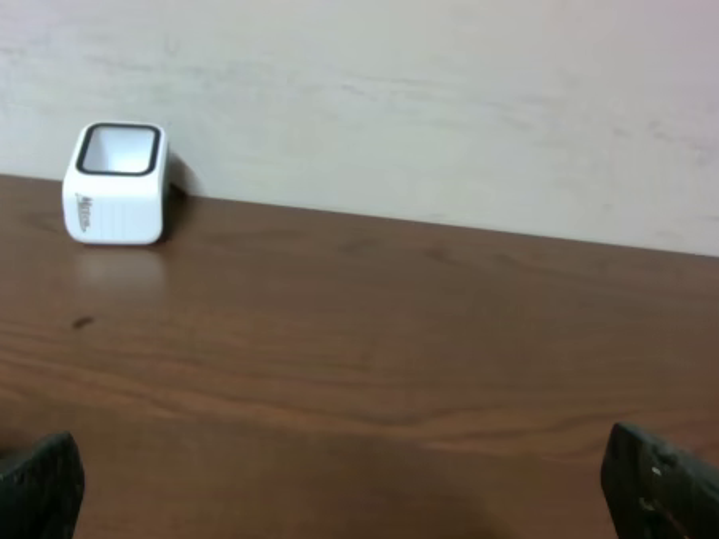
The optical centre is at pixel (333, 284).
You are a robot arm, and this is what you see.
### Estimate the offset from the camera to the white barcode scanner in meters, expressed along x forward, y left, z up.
(0.467, 0.200, 0.090)

